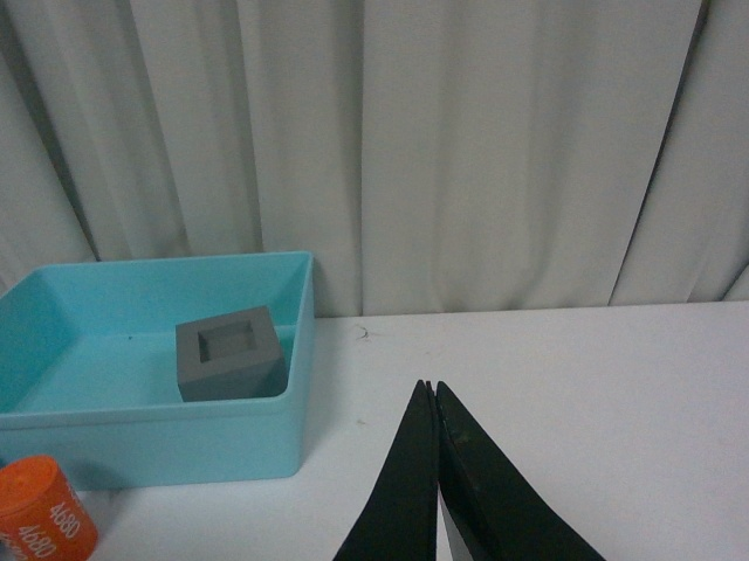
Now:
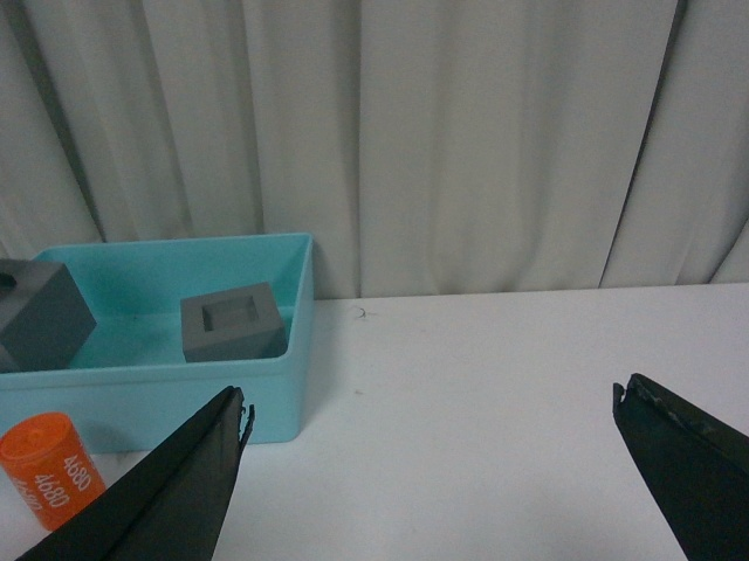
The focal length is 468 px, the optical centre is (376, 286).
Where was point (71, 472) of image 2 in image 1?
[58, 521]
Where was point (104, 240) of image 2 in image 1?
[97, 257]
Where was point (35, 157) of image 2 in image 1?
[22, 173]
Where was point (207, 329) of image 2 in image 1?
[203, 358]
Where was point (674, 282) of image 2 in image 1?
[687, 299]
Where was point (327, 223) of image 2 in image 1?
[328, 241]
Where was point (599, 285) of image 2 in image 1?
[609, 303]
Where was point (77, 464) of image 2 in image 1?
[65, 511]
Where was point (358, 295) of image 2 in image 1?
[360, 313]
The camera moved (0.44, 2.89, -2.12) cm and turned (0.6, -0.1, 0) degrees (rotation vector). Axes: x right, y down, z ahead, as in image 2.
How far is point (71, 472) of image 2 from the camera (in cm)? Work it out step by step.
In image 1: (58, 521)
Lens distortion: small
With the camera's turn undone = (58, 521) rotated by (-0.6, 0.1, 0) degrees = (58, 527)
Shift in y = 527 - 472 = 55 px
Pixels from centre = 527 - 286 = 241 px
Depth = (focal length × move down - pixels from centre × move ahead) / shift = (468 × 2.89 - 241 × (-2.12)) / 55 = (1352.52 - (-510.92)) / 55 = 1863.44 / 55 = 33.9 cm
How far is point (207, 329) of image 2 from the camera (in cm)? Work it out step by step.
In image 1: (203, 358)
Lens distortion: small
With the camera's turn undone = (203, 358) rotated by (-0.6, 0.1, 0) degrees = (204, 363)
Shift in y = 363 - 329 = 34 px
Pixels from centre = 363 - 286 = 77 px
Depth = (focal length × move down - pixels from centre × move ahead) / shift = (468 × 2.89 - 77 × (-2.12)) / 34 = (1352.52 - (-163.24)) / 34 = 1515.76 / 34 = 44.6 cm
